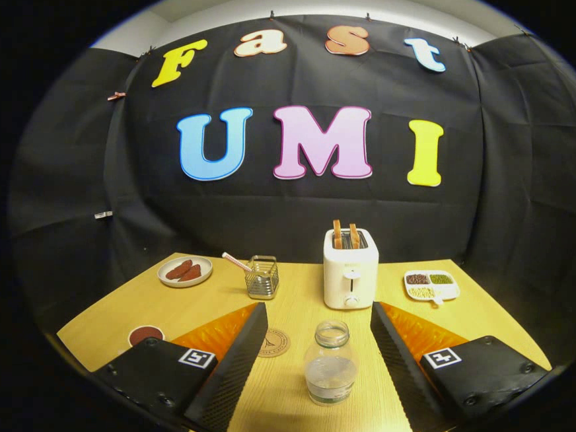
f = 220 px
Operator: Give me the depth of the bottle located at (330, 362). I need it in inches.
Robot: about 6 inches
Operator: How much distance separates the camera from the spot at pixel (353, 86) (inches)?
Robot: about 25 inches
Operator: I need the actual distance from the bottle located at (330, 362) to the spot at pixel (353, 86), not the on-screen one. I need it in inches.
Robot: about 34 inches
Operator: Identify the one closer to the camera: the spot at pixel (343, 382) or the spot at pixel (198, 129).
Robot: the spot at pixel (343, 382)
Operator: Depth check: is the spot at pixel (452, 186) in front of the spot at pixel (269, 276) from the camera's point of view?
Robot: no
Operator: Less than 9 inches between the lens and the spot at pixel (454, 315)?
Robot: no
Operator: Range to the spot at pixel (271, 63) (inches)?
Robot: about 25 inches
